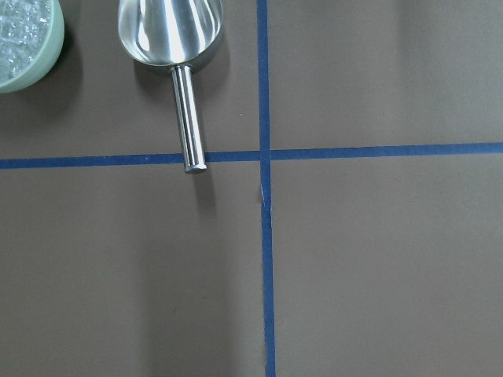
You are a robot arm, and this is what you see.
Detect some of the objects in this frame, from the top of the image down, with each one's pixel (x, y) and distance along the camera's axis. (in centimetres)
- clear ice cube: [23, 23]; 33.7 cm
- metal ice scoop: [179, 37]; 34.0 cm
- light green bowl: [49, 50]; 32.6 cm

